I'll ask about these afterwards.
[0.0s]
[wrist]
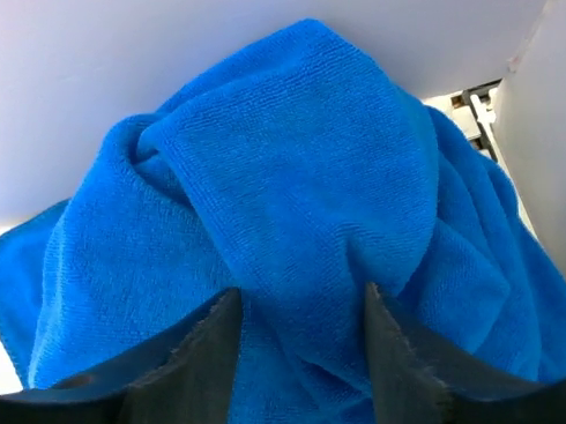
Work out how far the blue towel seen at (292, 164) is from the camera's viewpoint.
15.2 centimeters
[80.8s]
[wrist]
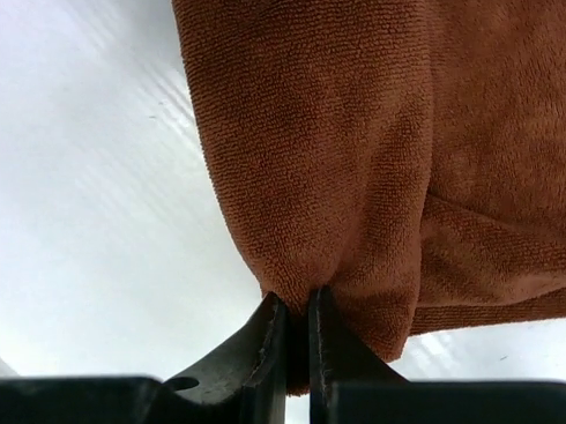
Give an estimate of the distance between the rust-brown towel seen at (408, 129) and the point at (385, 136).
0.7 centimeters
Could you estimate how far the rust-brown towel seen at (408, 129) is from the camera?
13.3 centimeters
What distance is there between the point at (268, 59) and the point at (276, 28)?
0.8 centimeters
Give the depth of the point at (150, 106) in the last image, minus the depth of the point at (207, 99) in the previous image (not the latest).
2.8 centimeters
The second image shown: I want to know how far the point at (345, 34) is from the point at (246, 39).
2.6 centimeters
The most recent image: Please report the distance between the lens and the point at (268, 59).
12.3 centimeters
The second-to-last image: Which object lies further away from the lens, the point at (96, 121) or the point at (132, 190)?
the point at (96, 121)
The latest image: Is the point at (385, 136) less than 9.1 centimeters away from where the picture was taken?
no
